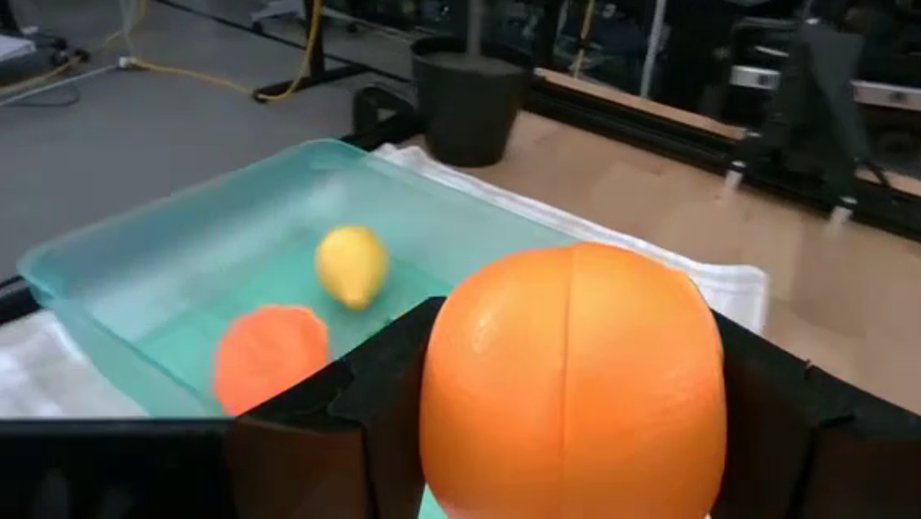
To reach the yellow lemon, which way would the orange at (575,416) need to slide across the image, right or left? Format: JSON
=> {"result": "left"}
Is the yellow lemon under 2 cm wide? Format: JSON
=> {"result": false}
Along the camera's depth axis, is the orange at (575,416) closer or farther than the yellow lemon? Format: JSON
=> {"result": "closer"}
